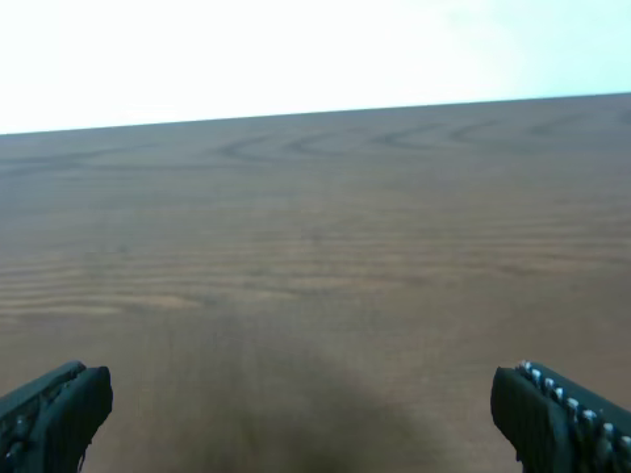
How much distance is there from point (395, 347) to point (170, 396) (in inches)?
5.95

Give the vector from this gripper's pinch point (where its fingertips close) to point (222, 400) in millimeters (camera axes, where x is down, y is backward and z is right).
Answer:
(68, -169, -54)

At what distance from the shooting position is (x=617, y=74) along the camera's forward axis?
0.63 metres

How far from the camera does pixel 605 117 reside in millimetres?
584

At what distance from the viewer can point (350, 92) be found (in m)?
0.60

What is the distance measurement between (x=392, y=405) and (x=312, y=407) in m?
0.05

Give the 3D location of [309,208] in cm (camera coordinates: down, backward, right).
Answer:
(-2.8, -42.3, -0.6)

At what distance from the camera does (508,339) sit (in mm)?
299

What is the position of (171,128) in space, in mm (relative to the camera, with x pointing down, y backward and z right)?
(-147, -573, -196)

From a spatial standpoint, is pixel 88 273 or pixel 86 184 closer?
pixel 88 273

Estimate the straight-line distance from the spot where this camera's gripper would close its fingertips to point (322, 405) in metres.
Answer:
0.18

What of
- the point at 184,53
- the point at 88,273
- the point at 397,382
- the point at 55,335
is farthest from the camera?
the point at 184,53

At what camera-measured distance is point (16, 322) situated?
0.31m

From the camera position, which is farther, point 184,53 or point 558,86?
point 558,86

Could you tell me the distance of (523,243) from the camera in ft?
1.24

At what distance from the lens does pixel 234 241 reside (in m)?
0.39

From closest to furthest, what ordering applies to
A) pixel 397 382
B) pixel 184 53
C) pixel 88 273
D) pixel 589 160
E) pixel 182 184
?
pixel 397 382, pixel 88 273, pixel 182 184, pixel 589 160, pixel 184 53

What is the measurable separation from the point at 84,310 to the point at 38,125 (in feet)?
1.25

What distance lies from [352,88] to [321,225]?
277mm

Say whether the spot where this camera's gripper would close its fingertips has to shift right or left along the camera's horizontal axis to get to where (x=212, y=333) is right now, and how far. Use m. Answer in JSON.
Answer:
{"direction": "left", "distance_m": 0.071}

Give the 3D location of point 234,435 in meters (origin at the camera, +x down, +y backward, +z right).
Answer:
(0.116, -0.247, -0.047)

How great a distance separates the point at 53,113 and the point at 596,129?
2.349 ft

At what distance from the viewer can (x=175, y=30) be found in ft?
1.70

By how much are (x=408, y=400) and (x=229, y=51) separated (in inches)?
18.47

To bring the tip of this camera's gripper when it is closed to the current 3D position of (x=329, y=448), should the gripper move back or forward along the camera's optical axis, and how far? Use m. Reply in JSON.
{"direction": "forward", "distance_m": 0.146}

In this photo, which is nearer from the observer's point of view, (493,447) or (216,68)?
(493,447)

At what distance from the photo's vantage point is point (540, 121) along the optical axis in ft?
1.89
